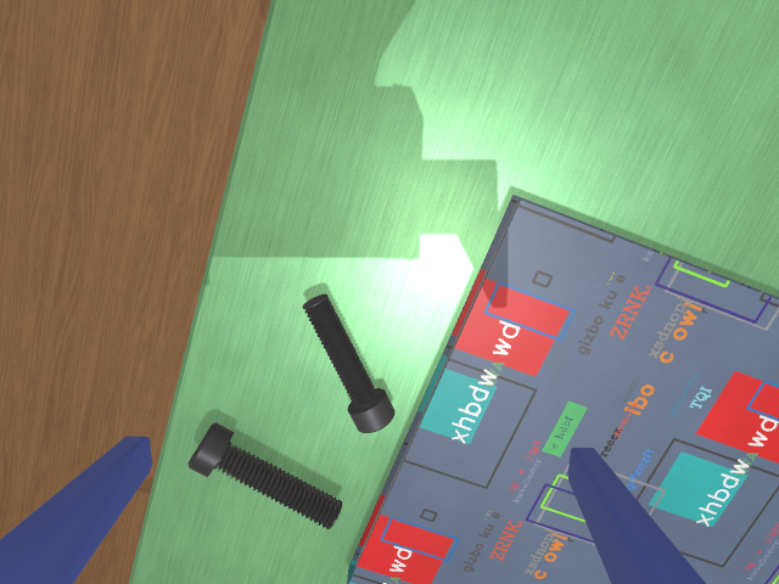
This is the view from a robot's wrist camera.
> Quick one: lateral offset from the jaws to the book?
Right by 7.8 centimeters.
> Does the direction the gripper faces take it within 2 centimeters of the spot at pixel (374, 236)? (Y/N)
N.
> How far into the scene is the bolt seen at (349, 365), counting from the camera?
19.5 centimeters.
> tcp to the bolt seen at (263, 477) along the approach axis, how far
6.9 centimeters.
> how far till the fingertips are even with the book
7.1 centimeters.
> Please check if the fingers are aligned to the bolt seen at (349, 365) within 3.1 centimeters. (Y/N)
Y.
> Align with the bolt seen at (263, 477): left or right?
Left.
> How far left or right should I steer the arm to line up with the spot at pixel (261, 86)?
Left by 3.7 centimeters.
